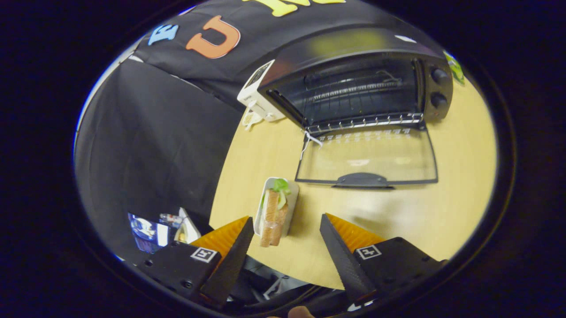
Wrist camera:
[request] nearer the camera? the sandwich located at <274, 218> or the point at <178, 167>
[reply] Pretty sure it's the sandwich located at <274, 218>.
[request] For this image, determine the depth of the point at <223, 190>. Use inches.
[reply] 19 in.
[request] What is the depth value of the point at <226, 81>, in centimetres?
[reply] Depth: 58 cm.
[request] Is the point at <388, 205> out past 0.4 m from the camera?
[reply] No
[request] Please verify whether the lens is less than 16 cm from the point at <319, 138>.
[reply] No
